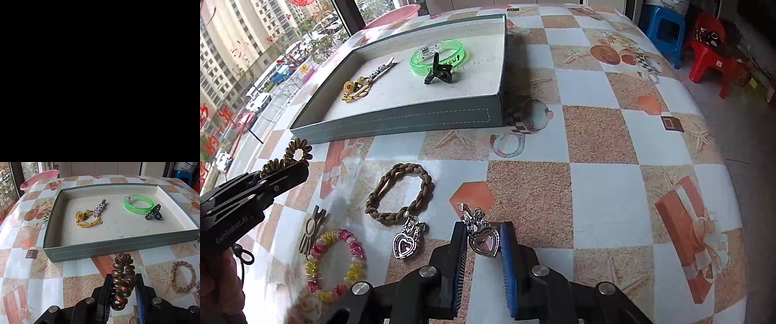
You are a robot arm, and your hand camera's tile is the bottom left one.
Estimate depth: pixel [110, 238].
21.8 cm

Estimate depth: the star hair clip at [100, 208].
26.4 cm

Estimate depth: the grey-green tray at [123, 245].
18.2 cm

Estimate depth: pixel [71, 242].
21.9 cm

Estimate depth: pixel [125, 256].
13.0 cm

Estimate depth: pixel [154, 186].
31.8 cm

